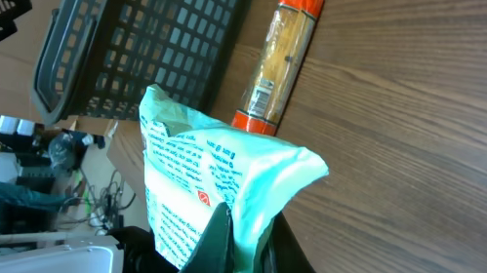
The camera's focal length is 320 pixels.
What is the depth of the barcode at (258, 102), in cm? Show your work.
Physical size ≈ 4.4 cm
Endpoints: (255, 115), (263, 88)
Apparent size = √((263 − 255)² + (115 − 88)²) = 28 px
Distance = focal length × physical size / apparent size = 320 × 4.4 / 28 = 50.3 cm
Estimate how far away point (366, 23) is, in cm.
45.5
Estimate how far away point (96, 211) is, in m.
2.68
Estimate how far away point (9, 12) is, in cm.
32.9
